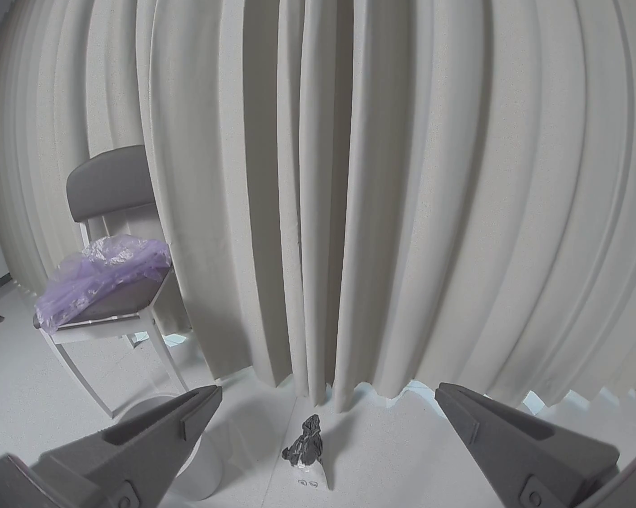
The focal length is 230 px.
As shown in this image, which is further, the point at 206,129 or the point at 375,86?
the point at 206,129

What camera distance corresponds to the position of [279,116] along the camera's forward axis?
1.232ft

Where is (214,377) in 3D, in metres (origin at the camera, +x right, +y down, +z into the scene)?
(-0.372, 0.429, 0.720)

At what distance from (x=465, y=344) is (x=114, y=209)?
116.6 centimetres

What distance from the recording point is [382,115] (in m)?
0.361

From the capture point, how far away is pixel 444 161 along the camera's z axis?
371mm

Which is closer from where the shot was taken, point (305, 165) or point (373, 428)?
point (305, 165)

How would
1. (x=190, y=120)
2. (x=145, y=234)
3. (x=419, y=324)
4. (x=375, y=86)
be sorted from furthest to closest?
(x=145, y=234)
(x=419, y=324)
(x=190, y=120)
(x=375, y=86)

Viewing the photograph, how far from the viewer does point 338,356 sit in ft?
1.735

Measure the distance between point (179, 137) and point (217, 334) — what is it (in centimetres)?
56.1

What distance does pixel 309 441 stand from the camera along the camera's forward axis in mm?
432

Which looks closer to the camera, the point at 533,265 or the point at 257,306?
the point at 533,265

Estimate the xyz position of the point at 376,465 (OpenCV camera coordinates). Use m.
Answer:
(0.158, 0.575, 0.476)

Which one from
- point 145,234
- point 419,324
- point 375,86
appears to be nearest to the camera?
point 375,86

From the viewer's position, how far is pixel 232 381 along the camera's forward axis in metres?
0.744

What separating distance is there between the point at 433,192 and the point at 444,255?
0.135 m

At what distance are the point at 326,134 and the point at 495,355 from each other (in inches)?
24.46

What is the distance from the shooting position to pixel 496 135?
14.13 inches

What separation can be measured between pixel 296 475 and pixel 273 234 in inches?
23.84

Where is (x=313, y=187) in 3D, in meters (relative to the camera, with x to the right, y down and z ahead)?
(-0.008, -0.115, 0.401)

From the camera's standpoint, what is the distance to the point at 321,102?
351 mm

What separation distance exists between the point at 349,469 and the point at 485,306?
1.816 ft

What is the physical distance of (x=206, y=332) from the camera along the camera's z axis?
25.81 inches
